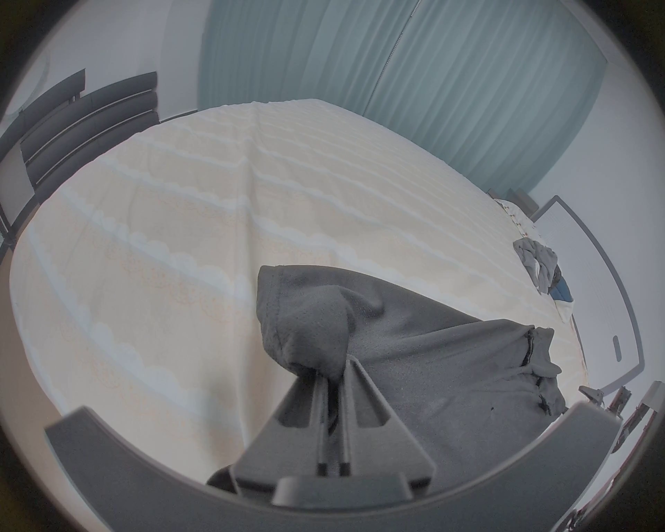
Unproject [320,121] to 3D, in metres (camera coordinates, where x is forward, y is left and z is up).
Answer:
(0.480, 0.035, 0.467)

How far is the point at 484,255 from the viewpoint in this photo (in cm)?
31.9

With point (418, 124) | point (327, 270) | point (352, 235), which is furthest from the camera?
point (418, 124)

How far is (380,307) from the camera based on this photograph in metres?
0.150

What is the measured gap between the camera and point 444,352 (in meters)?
0.152

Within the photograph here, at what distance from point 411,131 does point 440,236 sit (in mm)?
1352

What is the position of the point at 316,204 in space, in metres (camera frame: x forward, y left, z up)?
(0.203, 0.017, 0.072)

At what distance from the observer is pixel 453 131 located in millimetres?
1005

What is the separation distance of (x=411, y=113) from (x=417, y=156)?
777mm

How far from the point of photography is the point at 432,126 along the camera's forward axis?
1031 millimetres

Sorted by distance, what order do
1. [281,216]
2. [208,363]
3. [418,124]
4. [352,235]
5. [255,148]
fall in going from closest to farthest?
[208,363], [281,216], [352,235], [255,148], [418,124]

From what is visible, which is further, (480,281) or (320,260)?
(480,281)

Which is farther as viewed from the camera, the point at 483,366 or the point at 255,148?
the point at 255,148

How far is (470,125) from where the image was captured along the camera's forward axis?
91.7 cm

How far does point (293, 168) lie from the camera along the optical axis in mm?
237

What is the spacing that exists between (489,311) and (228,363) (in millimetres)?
326

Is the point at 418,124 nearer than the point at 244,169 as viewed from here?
No

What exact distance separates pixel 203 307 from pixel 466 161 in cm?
183.3

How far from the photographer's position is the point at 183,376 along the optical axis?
7.4 centimetres

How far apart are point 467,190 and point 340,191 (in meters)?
0.815

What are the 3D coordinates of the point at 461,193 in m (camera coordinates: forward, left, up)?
(0.579, -0.509, 0.290)

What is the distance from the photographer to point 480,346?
0.173 metres

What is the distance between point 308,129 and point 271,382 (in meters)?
0.509
